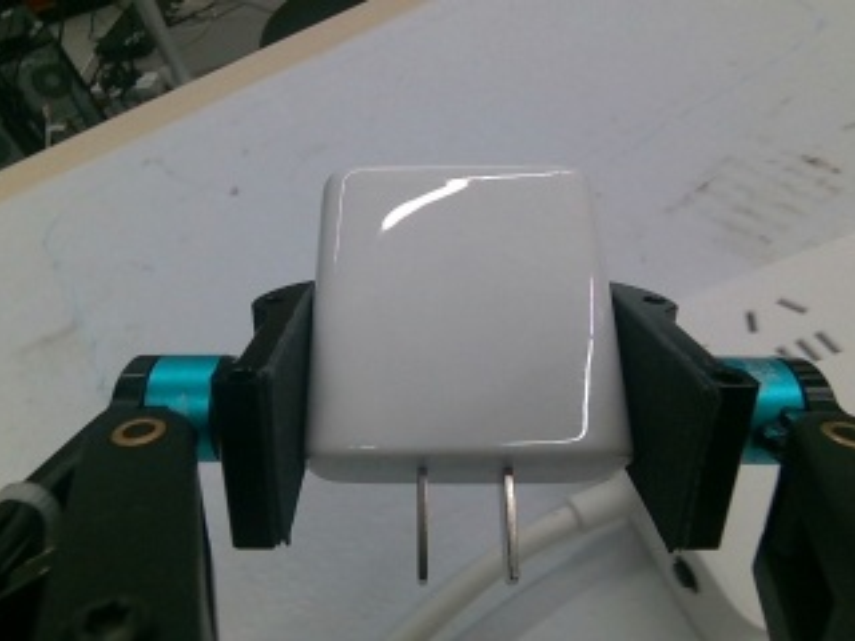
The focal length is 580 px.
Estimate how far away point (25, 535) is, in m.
0.07
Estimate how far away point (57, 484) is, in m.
0.07
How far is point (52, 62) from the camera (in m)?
1.33
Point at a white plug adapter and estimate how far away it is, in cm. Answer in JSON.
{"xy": [466, 380], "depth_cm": 9.3}
